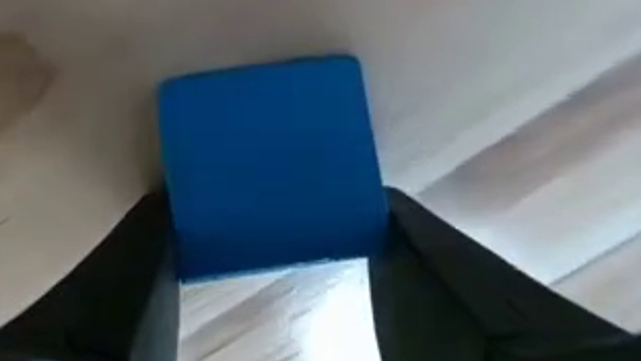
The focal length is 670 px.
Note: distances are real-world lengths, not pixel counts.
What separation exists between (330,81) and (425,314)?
3.4 cm

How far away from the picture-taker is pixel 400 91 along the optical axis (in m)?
0.104

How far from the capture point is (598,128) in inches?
4.75

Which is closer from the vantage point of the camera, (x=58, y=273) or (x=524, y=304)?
(x=524, y=304)

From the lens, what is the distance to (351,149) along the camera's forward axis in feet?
0.316

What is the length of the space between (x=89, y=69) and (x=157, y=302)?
0.105 ft

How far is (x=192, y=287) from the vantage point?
0.395ft

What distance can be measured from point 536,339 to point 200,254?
1.77 inches

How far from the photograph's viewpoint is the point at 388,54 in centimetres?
9.9

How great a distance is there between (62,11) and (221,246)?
39mm

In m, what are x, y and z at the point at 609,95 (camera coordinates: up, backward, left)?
(0.014, -0.116, -0.046)

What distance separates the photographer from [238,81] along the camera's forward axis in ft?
0.305

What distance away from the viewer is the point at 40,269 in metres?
0.108

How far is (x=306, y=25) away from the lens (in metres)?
0.092

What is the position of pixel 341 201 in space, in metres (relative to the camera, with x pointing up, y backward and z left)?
(-0.003, -0.096, -0.002)

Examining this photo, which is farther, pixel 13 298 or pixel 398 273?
pixel 13 298

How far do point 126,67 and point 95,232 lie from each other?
3.1 cm

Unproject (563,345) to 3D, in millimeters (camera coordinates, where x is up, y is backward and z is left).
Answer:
(-15, -67, -21)

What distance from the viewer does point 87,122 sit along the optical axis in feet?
0.300
